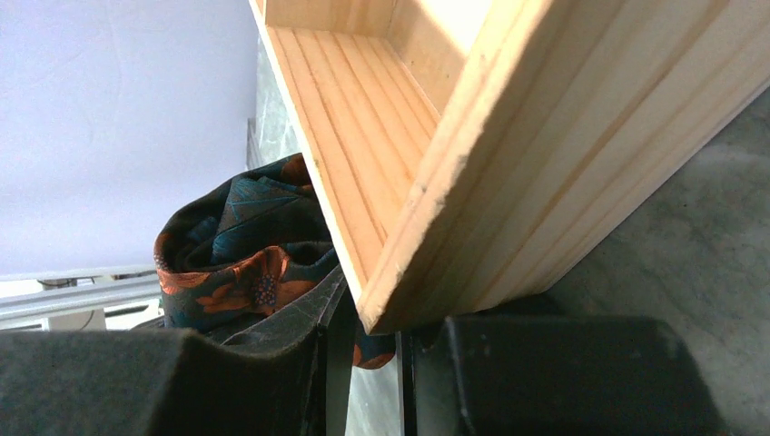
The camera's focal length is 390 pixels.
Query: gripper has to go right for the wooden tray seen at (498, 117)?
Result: yes
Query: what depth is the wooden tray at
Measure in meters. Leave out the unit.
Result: 0.040
